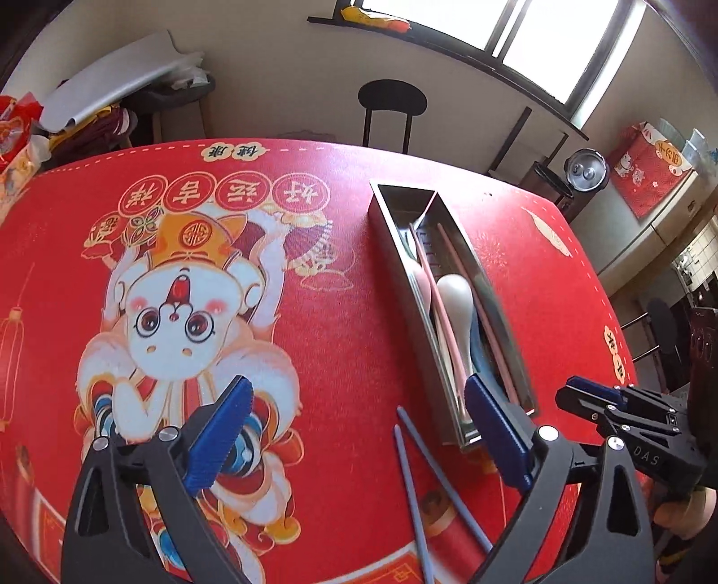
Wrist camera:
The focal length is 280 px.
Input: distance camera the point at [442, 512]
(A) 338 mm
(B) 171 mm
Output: B
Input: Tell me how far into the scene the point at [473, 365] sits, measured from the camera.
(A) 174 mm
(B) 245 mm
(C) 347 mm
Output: B
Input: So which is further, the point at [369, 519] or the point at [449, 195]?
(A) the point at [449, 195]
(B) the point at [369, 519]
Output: A
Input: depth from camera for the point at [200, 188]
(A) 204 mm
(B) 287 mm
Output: B
